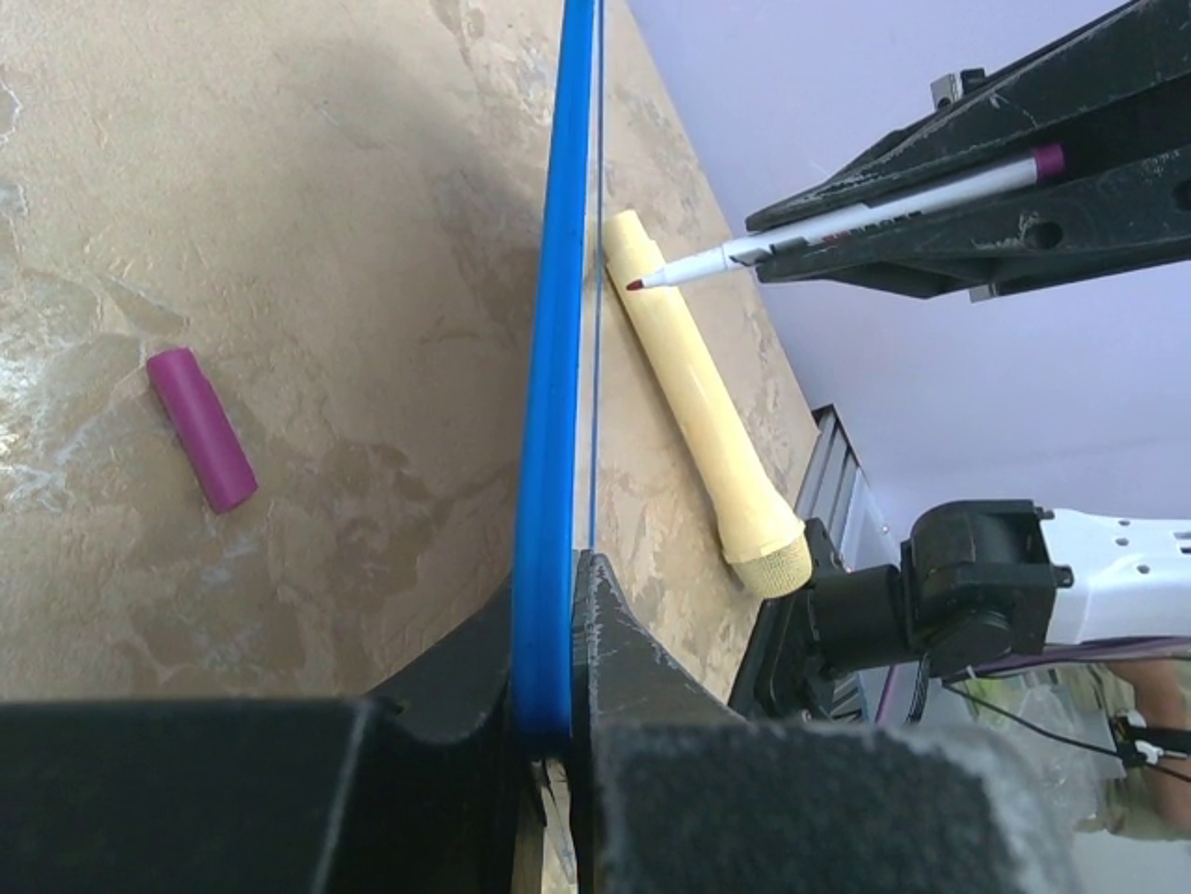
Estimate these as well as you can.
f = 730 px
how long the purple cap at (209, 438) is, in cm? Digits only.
4.1

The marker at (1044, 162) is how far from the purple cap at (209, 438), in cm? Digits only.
23.6

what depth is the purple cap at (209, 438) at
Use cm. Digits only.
18.1

